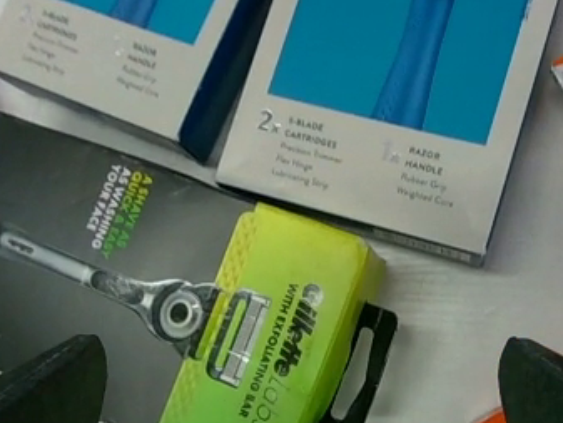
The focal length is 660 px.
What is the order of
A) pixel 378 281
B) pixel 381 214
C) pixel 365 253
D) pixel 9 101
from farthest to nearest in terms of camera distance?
pixel 9 101, pixel 378 281, pixel 381 214, pixel 365 253

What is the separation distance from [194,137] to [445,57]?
0.108 m

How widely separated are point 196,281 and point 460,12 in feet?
0.478

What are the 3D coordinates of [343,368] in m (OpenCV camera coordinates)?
(0.023, 0.059, 0.243)

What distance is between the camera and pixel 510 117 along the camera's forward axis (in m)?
0.246

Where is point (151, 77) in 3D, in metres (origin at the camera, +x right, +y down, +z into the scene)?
(-0.056, -0.057, 0.288)

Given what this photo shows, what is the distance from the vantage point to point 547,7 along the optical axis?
0.824 ft

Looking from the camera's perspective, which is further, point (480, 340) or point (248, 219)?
point (480, 340)

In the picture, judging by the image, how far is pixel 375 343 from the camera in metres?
0.240

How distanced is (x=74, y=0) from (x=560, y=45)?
0.215 metres

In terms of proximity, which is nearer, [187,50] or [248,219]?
[248,219]

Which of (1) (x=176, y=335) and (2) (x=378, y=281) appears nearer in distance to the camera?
(1) (x=176, y=335)

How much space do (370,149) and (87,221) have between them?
0.371ft

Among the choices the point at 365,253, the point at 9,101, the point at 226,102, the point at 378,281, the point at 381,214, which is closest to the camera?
the point at 365,253

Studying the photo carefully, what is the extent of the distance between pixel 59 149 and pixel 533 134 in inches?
7.67

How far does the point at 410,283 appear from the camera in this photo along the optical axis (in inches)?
10.82

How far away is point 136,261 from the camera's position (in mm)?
249

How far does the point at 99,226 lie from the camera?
256 mm

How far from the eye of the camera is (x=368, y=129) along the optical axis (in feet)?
0.851

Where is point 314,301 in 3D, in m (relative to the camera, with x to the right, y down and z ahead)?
(0.012, 0.032, 0.230)

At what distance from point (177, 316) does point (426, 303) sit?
4.06 inches

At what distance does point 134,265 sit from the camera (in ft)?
0.817

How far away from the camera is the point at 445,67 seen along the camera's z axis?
10.12 inches
